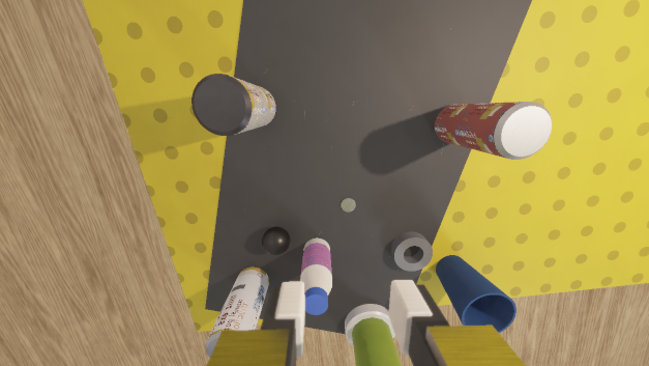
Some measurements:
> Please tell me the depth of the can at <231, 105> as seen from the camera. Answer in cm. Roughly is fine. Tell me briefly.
The can at <231, 105> sits 22 cm from the camera.
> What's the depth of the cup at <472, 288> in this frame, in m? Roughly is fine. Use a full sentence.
The cup at <472, 288> appears at a camera distance of 0.33 m.
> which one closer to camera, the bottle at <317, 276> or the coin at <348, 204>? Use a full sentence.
Of the bottle at <317, 276> and the coin at <348, 204>, the one in front from the camera's view is the bottle.
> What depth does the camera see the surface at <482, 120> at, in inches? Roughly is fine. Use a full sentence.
The surface at <482, 120> appears at a camera distance of 10 in.
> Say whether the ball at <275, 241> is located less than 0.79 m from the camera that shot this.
Yes
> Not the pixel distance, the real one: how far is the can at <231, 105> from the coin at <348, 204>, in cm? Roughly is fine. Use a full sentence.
The direct distance between the can at <231, 105> and the coin at <348, 204> works out to 23 cm.
